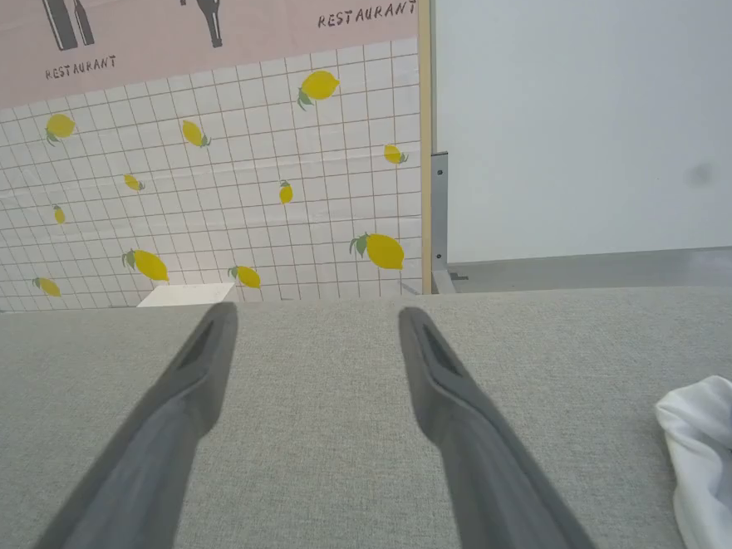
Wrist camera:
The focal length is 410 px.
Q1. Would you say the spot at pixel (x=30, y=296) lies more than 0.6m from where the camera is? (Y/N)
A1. Y

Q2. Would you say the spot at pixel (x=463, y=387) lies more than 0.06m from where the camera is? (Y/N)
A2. Y

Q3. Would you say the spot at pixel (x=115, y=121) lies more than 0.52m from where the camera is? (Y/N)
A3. Y

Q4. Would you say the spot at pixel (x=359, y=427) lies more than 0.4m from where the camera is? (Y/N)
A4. N

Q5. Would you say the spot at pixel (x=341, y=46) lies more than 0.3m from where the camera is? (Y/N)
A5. Y

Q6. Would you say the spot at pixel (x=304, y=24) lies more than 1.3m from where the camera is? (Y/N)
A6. N

